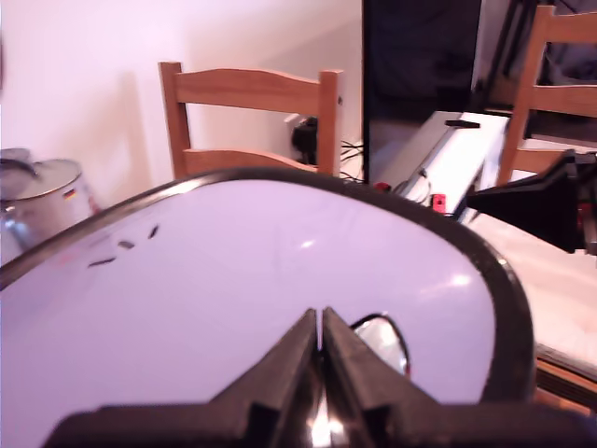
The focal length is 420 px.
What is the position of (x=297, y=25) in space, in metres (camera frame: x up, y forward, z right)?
(0.510, 1.098, -0.012)

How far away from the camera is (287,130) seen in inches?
44.11

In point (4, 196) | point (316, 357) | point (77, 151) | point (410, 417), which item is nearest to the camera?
point (410, 417)

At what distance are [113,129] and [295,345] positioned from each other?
2.441 ft

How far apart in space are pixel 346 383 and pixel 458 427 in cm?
3.7

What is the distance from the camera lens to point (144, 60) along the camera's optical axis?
0.763m

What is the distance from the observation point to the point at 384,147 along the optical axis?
3.195 feet

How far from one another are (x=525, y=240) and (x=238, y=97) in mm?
599

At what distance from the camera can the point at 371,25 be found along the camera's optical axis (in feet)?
2.626

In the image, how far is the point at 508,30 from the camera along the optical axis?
6.413 ft

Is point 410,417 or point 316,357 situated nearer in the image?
point 410,417

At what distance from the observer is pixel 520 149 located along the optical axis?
3.065ft

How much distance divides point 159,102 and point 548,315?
2.524 feet

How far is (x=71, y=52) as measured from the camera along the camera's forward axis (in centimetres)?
66.1

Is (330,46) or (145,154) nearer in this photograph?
(145,154)

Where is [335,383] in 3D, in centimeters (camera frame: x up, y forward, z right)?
(-3.9, 10.2, 0.8)

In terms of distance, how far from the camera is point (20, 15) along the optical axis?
1.941 feet

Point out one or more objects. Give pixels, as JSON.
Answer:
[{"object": "shiny metal button", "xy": [382, 341]}, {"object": "lid", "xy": [234, 299]}]
